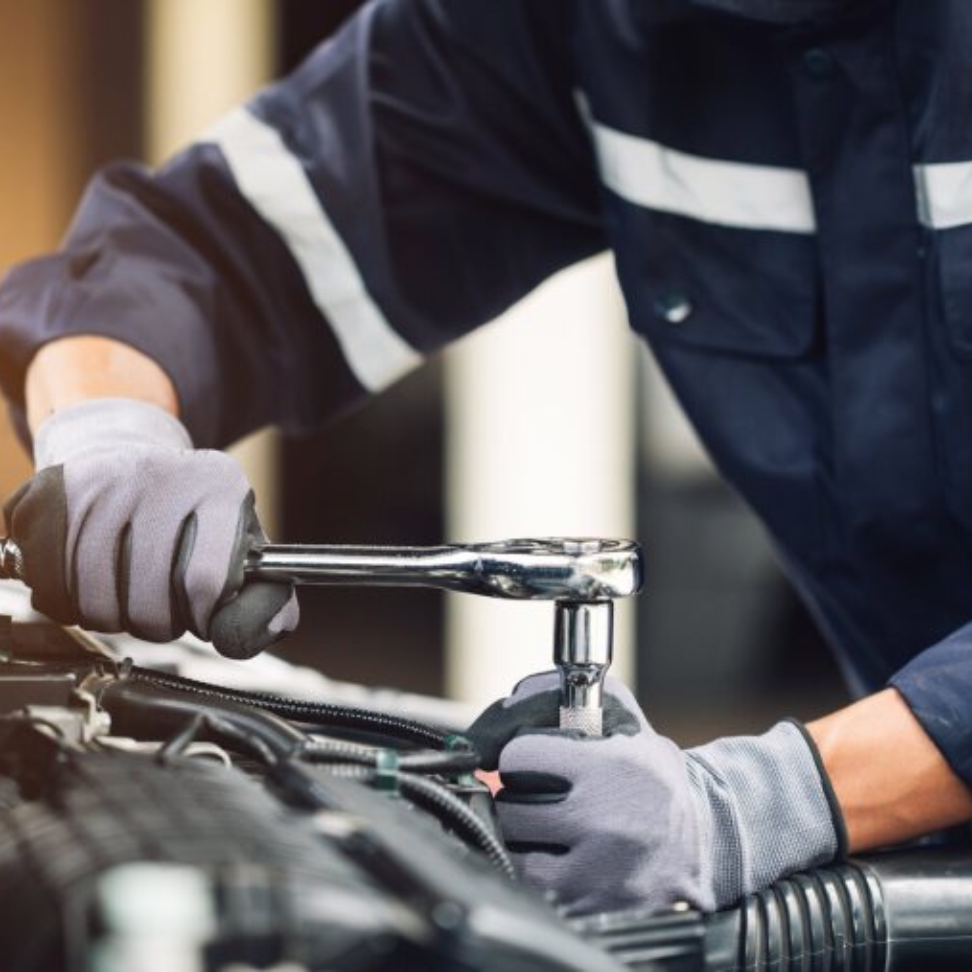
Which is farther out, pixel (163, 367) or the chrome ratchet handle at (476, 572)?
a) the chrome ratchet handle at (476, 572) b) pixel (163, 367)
b

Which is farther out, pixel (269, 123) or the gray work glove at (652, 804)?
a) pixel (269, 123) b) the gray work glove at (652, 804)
a

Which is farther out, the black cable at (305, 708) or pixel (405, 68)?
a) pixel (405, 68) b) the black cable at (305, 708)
a

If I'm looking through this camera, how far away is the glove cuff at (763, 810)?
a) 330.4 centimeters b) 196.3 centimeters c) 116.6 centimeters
c

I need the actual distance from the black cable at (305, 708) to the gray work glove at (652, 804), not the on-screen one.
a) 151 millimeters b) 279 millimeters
a

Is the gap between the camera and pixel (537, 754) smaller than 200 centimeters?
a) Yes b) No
a

